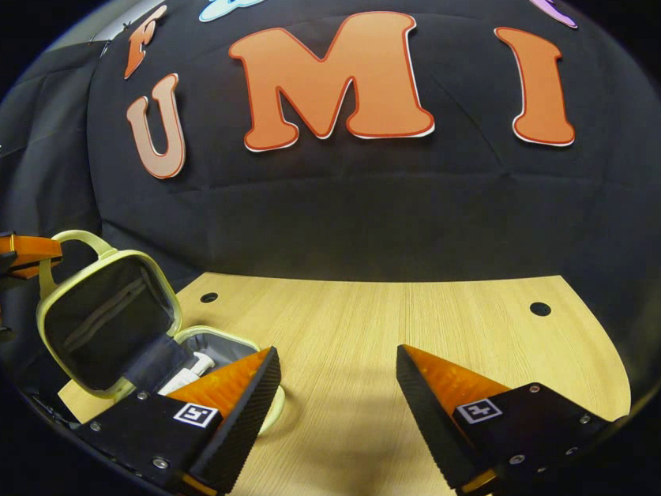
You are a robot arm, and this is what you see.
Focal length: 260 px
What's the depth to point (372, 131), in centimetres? 38
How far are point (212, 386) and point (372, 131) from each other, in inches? 17
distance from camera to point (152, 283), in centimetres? 38
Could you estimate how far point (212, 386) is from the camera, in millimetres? 95
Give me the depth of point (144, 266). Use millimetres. 361
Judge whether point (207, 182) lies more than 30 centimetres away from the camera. Yes.
